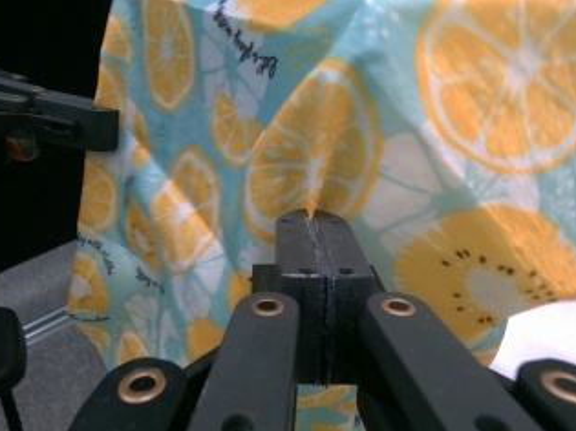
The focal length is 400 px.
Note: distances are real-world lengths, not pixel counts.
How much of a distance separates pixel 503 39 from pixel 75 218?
4.541ft

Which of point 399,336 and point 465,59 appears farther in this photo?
point 465,59

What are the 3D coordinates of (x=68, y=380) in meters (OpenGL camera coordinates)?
(-0.588, -0.444, -1.034)

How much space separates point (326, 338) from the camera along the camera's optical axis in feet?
0.275

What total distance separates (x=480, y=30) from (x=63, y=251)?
1641 millimetres

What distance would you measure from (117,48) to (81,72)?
40.48 inches

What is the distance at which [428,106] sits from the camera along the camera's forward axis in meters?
0.109

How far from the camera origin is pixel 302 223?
110mm

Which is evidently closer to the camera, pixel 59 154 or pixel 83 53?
pixel 83 53

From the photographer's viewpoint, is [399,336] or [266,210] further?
[266,210]

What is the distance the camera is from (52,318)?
3.964 feet

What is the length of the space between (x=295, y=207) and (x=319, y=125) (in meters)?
0.031

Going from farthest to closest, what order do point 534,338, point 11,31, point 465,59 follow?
1. point 11,31
2. point 534,338
3. point 465,59

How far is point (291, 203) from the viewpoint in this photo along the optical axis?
5.08 inches

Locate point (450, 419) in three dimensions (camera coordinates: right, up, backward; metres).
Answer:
(0.019, -0.024, -0.048)

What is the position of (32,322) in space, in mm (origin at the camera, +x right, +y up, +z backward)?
(-799, -334, -1201)

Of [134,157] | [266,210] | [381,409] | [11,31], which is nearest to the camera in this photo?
[381,409]

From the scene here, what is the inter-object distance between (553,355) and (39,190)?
4.277 ft

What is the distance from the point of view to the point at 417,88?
0.098 meters

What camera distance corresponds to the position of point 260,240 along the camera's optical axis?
0.150 meters

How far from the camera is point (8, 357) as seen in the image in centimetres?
27.5

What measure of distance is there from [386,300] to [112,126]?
181mm

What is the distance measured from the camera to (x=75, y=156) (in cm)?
117.8
